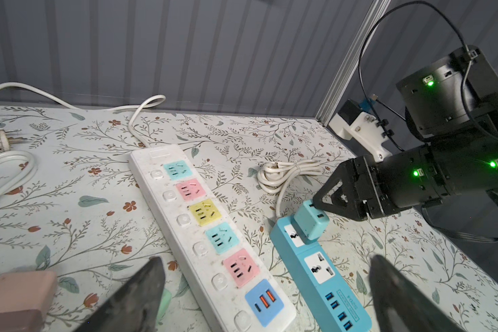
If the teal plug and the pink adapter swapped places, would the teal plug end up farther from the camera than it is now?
no

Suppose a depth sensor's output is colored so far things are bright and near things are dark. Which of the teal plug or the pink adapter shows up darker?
the pink adapter

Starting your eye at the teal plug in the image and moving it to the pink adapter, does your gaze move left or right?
left

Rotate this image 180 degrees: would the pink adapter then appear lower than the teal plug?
no

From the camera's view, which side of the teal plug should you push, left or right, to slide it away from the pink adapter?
left

